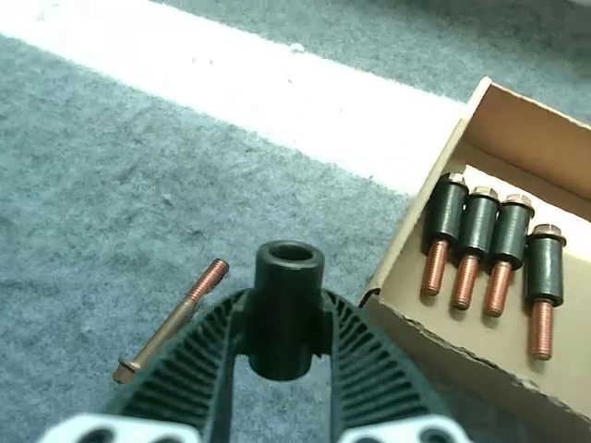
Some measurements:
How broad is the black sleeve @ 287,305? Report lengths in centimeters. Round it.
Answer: I'd estimate 2 cm.
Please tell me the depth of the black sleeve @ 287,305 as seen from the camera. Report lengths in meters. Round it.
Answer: The depth is 0.11 m.
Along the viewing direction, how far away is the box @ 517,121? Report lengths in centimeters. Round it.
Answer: Looks like 25 cm.
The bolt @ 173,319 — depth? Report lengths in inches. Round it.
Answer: Its depth is about 8 in.
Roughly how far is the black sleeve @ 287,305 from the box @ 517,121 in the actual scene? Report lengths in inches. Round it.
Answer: I'd say 8 in.
